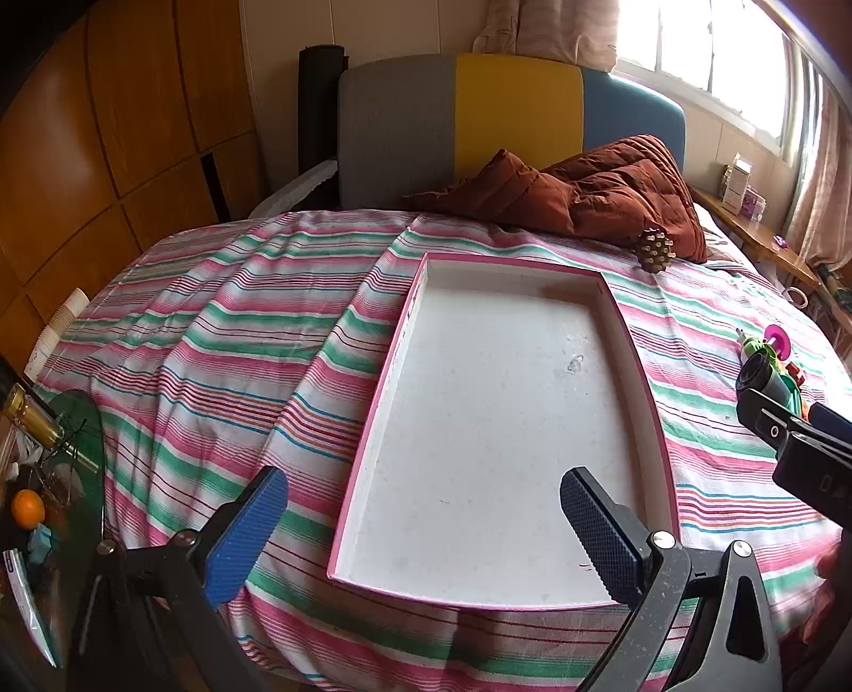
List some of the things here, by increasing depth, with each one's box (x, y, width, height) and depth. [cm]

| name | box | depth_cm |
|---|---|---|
| white shallow box | [327, 253, 351, 357] | 24.4 |
| brown massage ball | [636, 228, 40, 46] | 34.2 |
| brown puffer jacket | [405, 135, 302, 127] | 39.4 |

